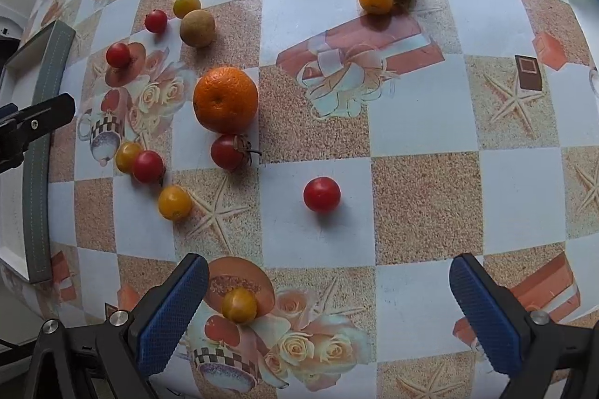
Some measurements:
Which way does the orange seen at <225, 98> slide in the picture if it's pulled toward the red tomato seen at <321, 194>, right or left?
right
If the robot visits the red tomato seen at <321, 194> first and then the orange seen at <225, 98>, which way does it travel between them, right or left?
left
